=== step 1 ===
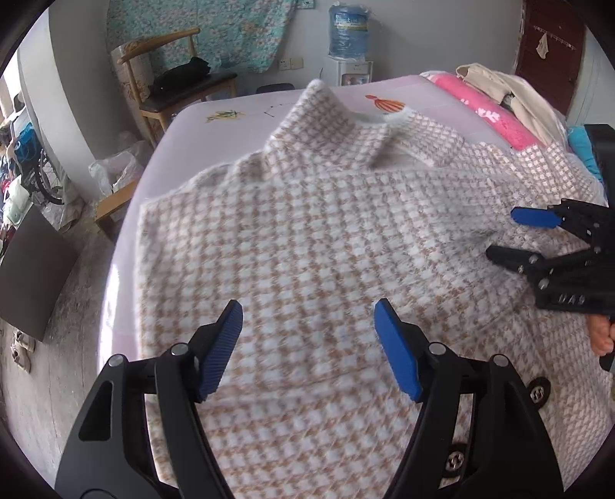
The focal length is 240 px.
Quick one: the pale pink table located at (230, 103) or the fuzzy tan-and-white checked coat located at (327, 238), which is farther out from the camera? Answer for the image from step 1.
The more distant is the pale pink table.

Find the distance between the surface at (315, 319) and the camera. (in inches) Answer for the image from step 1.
5.6 inches or so.

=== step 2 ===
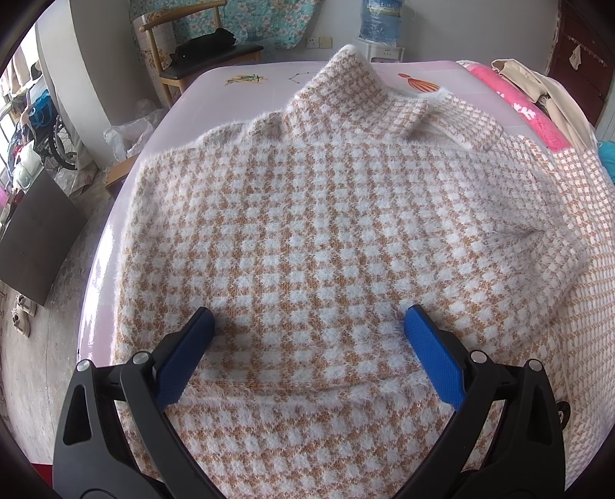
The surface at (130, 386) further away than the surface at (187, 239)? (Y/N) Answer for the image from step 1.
N

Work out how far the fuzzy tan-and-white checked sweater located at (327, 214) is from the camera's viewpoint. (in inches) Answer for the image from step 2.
Maybe 5.5 inches.

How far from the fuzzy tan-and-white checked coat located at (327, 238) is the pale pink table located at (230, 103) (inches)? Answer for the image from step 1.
Looks like 14.9 inches.

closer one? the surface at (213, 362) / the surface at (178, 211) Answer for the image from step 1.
The surface at (213, 362) is in front.

